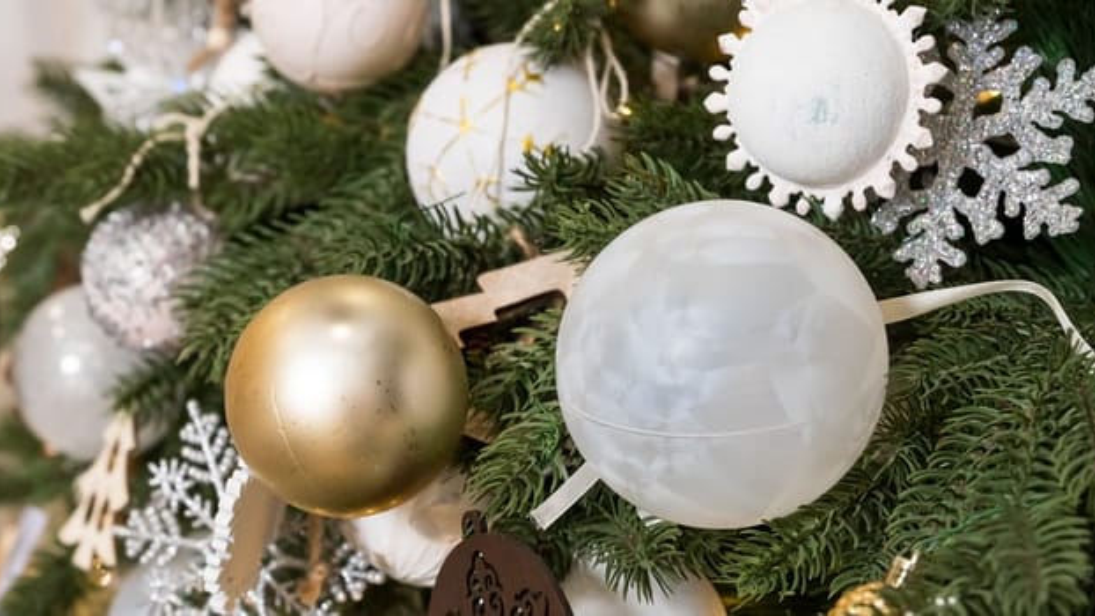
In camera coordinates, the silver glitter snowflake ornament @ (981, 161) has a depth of 60.1 cm.
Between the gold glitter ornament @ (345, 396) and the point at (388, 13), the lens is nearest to the gold glitter ornament @ (345, 396).
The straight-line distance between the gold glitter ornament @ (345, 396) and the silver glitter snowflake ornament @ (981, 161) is 18.2 cm.
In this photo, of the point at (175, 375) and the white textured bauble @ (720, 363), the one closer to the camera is the white textured bauble @ (720, 363).
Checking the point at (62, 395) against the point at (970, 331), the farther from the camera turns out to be the point at (62, 395).
